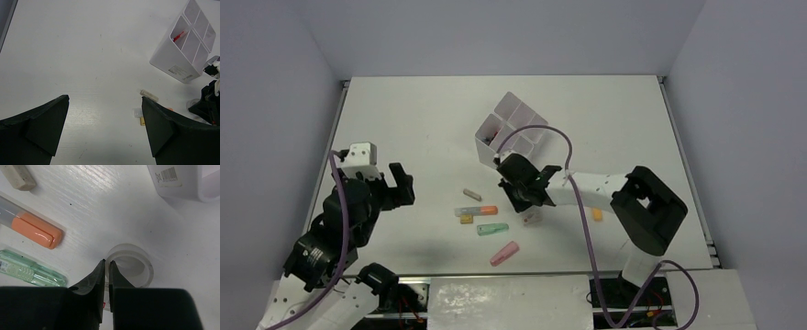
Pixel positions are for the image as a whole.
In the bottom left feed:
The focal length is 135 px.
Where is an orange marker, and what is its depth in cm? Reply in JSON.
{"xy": [34, 230], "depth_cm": 13.2}
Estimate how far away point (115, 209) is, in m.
0.139
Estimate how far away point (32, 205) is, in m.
0.139
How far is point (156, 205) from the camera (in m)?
0.137
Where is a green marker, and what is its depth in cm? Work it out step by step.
Location: (31, 270)
Endpoints: (27, 282), (35, 262)
Apparent size = sqrt((35 - 27)**2 + (282 - 262)**2) = 22 px
True size ~ 2.5 cm
Distance from the camera = focal length * true size / apparent size = 135 * 2.5 / 22 = 15.3 cm
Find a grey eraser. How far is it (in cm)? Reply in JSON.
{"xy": [19, 177], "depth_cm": 11.5}
